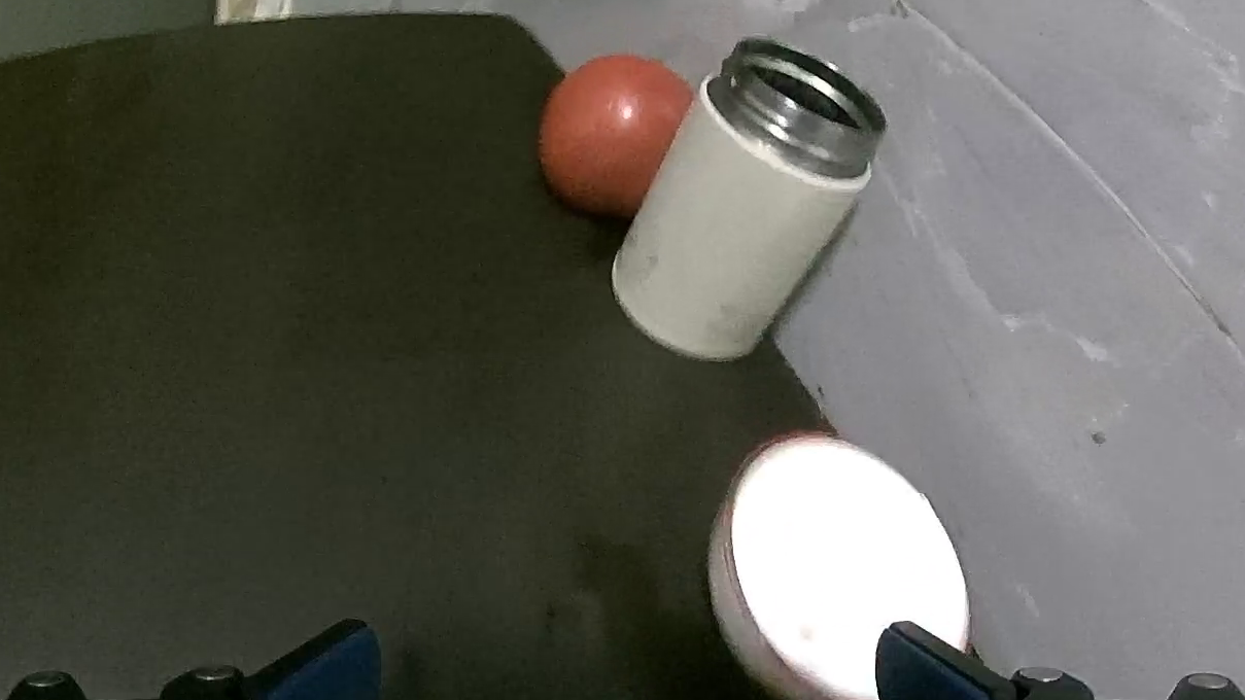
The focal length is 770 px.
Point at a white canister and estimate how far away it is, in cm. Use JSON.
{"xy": [744, 210], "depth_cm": 24.0}
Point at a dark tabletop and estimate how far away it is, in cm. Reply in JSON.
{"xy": [208, 354], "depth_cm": 21.6}
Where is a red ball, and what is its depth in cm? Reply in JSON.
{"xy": [604, 133], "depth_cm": 27.6}
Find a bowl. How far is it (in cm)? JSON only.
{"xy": [836, 575], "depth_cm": 21.4}
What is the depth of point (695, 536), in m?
0.244
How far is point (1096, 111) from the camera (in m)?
0.181
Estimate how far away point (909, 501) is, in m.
0.236
